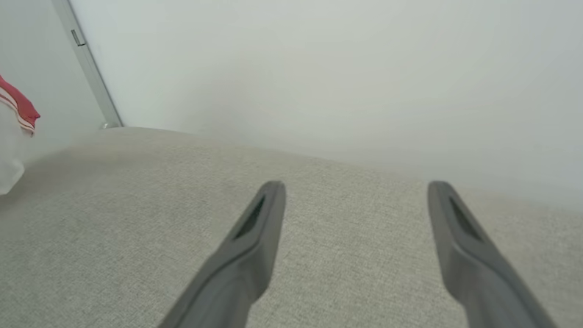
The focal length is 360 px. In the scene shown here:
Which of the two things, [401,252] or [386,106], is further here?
[386,106]

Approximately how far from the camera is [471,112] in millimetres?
446

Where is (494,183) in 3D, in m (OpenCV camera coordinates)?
(0.285, 0.027, 0.467)

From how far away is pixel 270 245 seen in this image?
0.294 feet

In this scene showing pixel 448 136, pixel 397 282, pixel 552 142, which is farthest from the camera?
pixel 448 136

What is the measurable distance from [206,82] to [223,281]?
687 mm

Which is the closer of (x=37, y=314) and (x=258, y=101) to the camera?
(x=37, y=314)

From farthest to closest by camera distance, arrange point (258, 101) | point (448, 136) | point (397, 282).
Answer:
point (258, 101) → point (448, 136) → point (397, 282)

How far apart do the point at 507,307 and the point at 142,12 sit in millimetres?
816

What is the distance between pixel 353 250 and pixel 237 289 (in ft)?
0.677

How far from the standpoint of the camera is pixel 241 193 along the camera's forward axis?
368 mm

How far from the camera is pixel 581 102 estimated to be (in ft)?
1.195

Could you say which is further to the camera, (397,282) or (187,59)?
(187,59)

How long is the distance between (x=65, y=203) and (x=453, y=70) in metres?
0.469

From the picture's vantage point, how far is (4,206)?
422 millimetres

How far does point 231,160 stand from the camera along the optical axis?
1.481ft

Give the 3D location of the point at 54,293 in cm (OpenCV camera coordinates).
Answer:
(-17.1, 9.4, 28.3)

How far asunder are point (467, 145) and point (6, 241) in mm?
521

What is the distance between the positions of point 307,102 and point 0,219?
410 millimetres

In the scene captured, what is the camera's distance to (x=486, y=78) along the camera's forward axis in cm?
41.8

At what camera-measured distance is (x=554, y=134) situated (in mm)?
395

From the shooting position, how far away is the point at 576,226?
261mm

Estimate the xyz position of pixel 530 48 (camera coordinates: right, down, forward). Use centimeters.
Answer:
(27.4, -13.5, 37.5)
